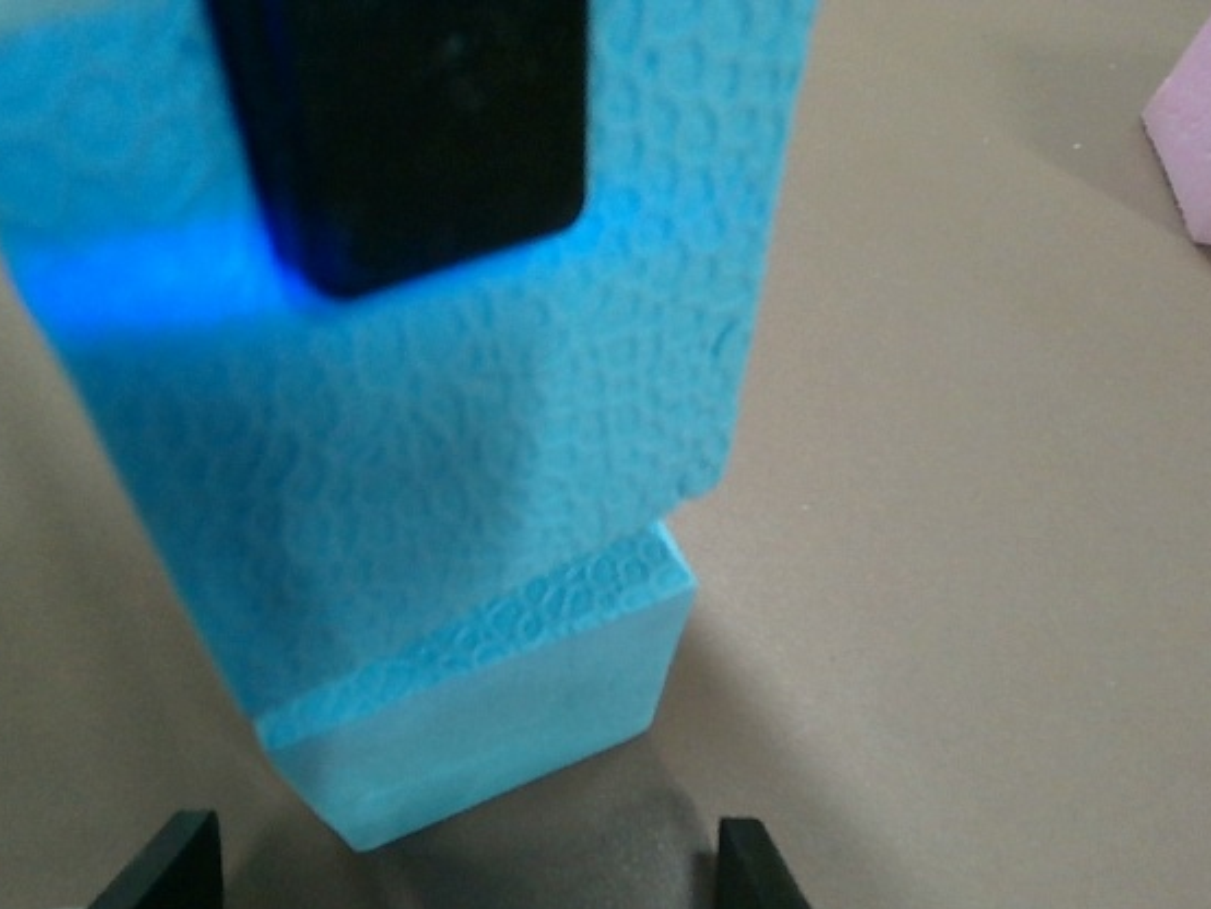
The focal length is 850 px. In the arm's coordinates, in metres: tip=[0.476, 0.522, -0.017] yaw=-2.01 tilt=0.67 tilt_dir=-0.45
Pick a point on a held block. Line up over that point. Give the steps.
Held block: pixel (484, 372)
Spot straight below the gripper: (476, 835)
Offset right in the image ≈ 0.006 m
Offset up in the image ≈ 0.016 m
Image right, in the arm's axes = (cos(yaw), sin(yaw)) = (cos(-2.01), sin(-2.01)) = (-0.425, -0.905)
Image up, in the arm's axes = (-sin(yaw), cos(yaw)) = (0.905, -0.425)
Move = offset right × image right + offset up × image up = 0.006 × (-0.425, -0.905) + 0.016 × (0.905, -0.425) = (0.012, -0.012) m
New position = tip + move = (0.476, 0.522) + (0.012, -0.012) = (0.488, 0.510) m
Distance to move = √(0.012² + (-0.012)²) = 0.017 m
Lined up before moving (within 0.02 m)? 0.017 < 0.02, so yes
